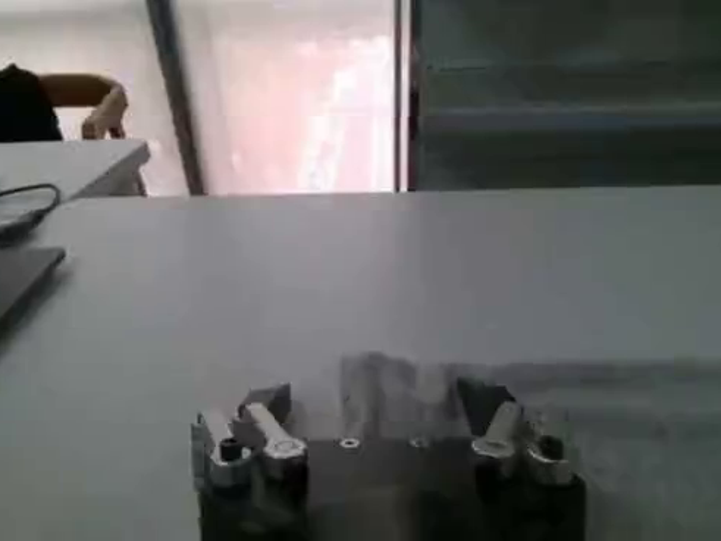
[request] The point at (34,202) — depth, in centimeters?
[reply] Approximately 44.9 cm.
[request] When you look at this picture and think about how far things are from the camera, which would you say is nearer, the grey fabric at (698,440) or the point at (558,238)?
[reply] The closer one is the grey fabric at (698,440).
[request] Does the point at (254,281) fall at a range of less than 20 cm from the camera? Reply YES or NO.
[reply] NO
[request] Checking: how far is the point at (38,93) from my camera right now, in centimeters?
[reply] Roughly 133.4 cm from the viewpoint.
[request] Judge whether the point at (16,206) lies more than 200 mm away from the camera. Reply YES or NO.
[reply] YES
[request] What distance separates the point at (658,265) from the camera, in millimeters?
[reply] I'd estimate 318 mm.
